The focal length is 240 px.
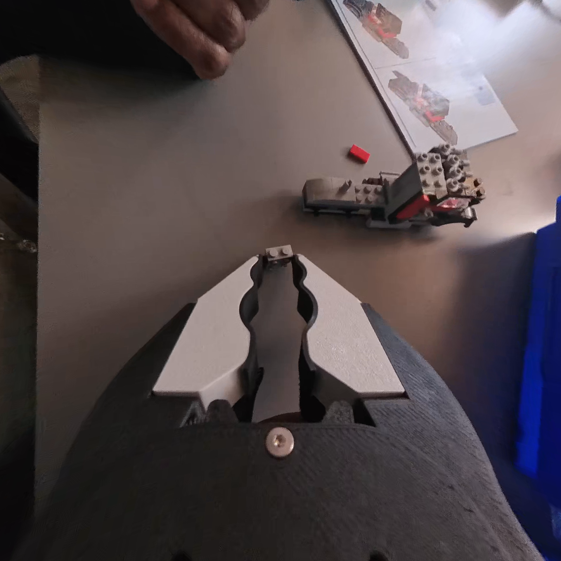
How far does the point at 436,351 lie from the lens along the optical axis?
0.540 ft

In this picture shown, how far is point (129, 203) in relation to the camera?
0.15m

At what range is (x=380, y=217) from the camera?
0.17 m

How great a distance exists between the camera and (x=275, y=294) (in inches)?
6.07

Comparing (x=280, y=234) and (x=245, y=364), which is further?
(x=280, y=234)

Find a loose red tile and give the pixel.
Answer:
[358, 153]

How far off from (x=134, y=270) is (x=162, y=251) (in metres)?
0.02

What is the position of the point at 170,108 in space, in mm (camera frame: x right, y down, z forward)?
(-79, -124, 169)

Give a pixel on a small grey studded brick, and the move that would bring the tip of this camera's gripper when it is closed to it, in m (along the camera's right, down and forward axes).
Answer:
[278, 255], offset (0.000, -0.001, -0.009)

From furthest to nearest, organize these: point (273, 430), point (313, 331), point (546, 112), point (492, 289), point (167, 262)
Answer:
point (546, 112) → point (492, 289) → point (167, 262) → point (313, 331) → point (273, 430)

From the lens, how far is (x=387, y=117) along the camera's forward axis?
0.20 metres

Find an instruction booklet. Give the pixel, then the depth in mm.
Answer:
[425,76], 220 mm

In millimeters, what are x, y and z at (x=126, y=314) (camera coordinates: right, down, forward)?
(-89, 20, 137)

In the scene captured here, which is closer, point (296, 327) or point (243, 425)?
point (243, 425)

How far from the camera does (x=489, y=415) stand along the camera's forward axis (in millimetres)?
161

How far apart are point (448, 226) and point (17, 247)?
0.33 meters

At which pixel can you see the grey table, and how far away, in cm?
(152, 182), 15.6 cm

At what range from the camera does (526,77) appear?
0.25m

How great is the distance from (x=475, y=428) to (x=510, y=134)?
10.36 inches

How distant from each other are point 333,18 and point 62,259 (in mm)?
300

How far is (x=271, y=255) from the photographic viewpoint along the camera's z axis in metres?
0.14
